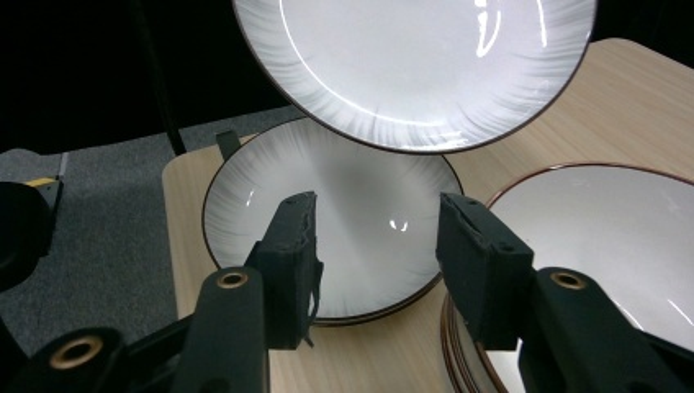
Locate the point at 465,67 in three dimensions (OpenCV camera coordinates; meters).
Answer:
(0.066, -0.070, 0.195)

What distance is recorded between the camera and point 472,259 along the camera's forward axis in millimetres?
77

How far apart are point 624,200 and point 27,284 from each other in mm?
1271

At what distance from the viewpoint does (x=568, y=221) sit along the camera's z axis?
0.153 meters

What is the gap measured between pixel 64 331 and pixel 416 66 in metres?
1.054

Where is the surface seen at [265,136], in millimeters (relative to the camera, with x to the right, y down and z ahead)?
(-66, -49, 295)

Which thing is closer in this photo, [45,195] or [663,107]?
[663,107]

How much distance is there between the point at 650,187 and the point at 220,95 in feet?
3.383

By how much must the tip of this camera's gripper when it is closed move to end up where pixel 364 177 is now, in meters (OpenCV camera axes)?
(0.006, -0.022, 0.187)

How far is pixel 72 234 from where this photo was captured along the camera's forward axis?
104.1cm

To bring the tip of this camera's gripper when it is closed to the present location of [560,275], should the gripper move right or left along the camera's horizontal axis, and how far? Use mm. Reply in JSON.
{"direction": "right", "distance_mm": 33}

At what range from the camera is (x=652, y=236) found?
0.147m

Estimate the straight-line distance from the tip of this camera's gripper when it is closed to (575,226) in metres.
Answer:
0.100

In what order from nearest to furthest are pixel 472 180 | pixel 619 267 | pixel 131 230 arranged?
pixel 619 267
pixel 472 180
pixel 131 230

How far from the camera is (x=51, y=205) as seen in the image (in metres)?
1.101

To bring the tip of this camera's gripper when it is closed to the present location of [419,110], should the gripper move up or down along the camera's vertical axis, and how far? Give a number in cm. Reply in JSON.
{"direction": "up", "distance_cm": 5.1}

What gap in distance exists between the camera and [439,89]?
0.192m

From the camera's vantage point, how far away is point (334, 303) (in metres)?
0.218

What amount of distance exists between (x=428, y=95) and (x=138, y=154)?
4.361 ft

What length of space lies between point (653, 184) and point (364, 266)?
0.524 ft

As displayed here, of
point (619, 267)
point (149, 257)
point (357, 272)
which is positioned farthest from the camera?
point (149, 257)

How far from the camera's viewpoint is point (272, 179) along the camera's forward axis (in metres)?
0.287

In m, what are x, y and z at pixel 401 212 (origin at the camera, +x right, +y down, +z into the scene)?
(0.043, 0.013, 0.278)

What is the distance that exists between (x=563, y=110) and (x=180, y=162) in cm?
39.4

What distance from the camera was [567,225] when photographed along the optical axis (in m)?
0.153

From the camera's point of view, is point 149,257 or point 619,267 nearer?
point 619,267

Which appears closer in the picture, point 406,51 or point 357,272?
point 406,51
